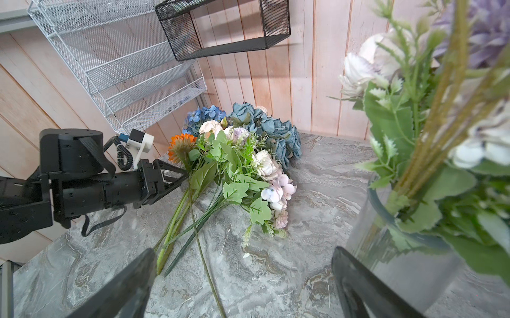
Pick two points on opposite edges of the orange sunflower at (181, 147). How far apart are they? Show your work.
Actual size ≈ 6.1 cm
Edge pixels: (170, 144), (189, 150)
Size in pixels = √((189 − 170)² + (150 − 144)²) = 20 px
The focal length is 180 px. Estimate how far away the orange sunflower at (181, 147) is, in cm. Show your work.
Distance = focal length × actual size ÷ size in pixels = 180 × 6.1 ÷ 20 = 54.9 cm
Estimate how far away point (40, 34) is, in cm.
43.2
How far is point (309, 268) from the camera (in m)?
0.28
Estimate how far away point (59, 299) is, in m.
0.35
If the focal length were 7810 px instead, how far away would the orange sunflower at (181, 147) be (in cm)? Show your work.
Distance = focal length × actual size ÷ size in pixels = 7810 × 6.1 ÷ 20 = 2382.1 cm
